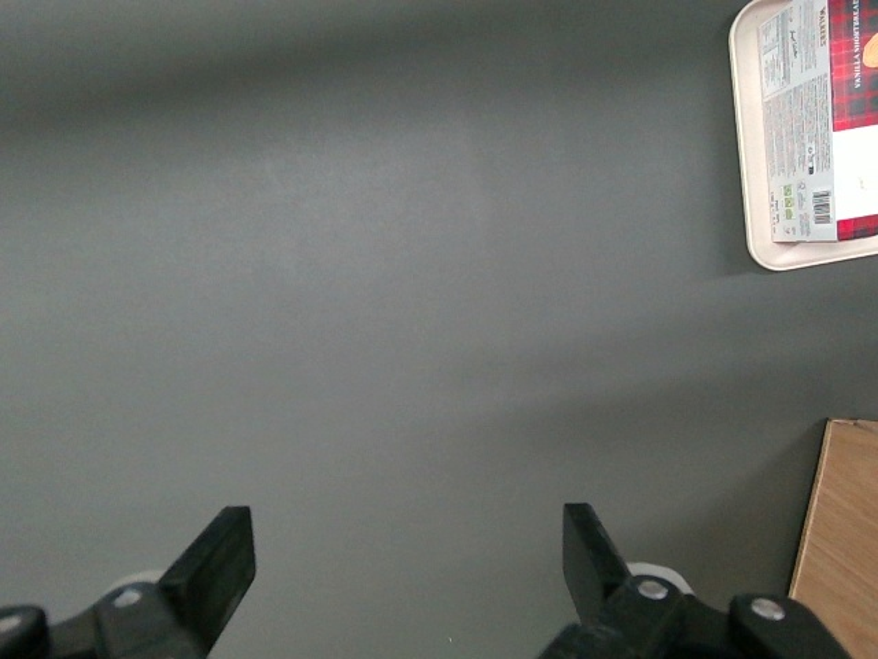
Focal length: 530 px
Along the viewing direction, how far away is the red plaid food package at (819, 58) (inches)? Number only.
16.2
